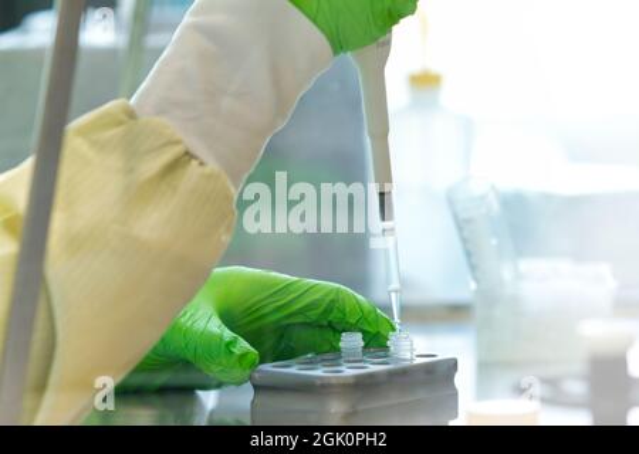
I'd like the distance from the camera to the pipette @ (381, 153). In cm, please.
Approximately 74.1cm
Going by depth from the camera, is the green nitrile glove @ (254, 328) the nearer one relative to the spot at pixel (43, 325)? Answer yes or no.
No
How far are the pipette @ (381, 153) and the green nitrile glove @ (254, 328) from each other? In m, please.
Approximately 0.105m
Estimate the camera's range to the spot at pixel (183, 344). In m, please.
Approximately 0.719m
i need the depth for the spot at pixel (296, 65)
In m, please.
Approximately 0.677m
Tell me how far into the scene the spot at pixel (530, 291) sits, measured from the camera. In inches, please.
Approximately 37.3in
